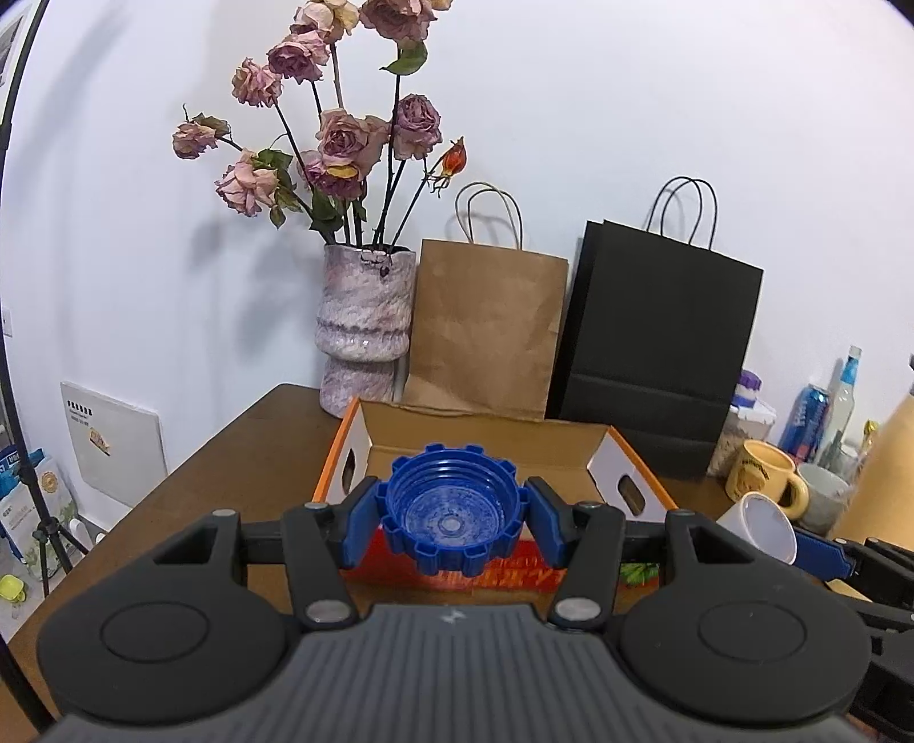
Q: If a printed copy of the photo were rotated by 180 degrees once, where would the black paper bag @ (661, 313) be, right or left?
A: Left.
Q: Which side should I shove the black paper bag @ (661, 313) from, right or left, so it slides out of the frame across the closer side edge?
A: Left.
